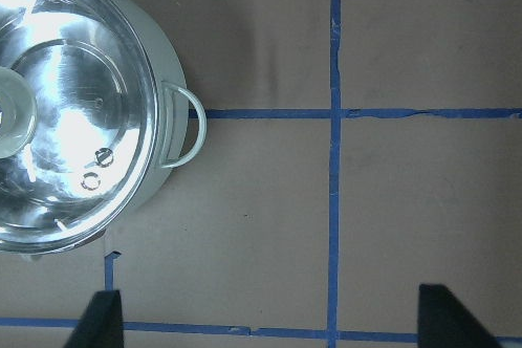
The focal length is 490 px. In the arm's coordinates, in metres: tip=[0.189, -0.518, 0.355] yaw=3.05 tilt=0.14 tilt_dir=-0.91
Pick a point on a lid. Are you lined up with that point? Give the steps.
Lid: at (24, 86)
Going straight down, the gripper lands at: (276, 173)
Gap right in the image ≈ -0.189 m
Gap up in the image ≈ 0.088 m
Image right, in the arm's axes = (cos(yaw), sin(yaw)) = (cos(3.05), sin(3.05)) = (-0.996, 0.091)
Image up, in the arm's axes = (-sin(yaw), cos(yaw)) = (-0.091, -0.996)
Move = gap right × image right + gap up × image up = -0.189 × (-0.996, 0.091) + 0.088 × (-0.091, -0.996) = (0.180, -0.105) m
New position = tip + move = (0.189, -0.518) + (0.180, -0.105) = (0.369, -0.623) m
Distance to move = √(0.180² + (-0.105)²) = 0.208 m
Lined up (within 0.02 m)? 0.208 ≥ 0.02, so no
